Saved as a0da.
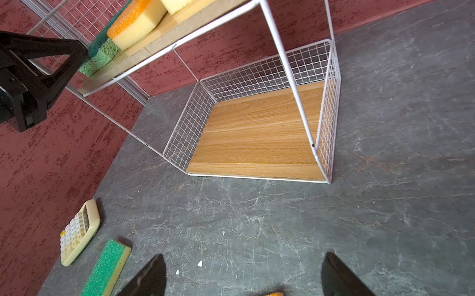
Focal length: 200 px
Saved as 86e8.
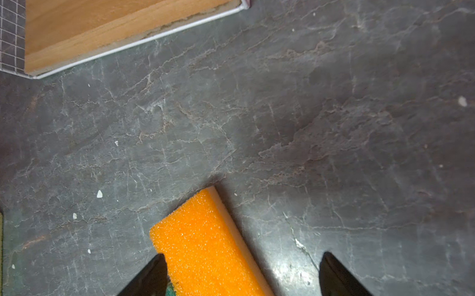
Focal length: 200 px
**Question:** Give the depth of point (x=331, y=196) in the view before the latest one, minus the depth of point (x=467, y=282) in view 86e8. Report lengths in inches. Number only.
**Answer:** 6.2

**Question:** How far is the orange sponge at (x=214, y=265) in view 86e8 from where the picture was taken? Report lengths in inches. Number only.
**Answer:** 6.1

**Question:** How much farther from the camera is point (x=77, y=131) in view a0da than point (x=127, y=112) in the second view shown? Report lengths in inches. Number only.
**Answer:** 18.3

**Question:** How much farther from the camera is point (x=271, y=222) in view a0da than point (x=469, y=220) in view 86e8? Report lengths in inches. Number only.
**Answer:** 7.2

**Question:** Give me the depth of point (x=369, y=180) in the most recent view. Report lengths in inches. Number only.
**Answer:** 5.6

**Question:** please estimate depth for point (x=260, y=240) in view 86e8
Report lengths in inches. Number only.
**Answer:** 6.5

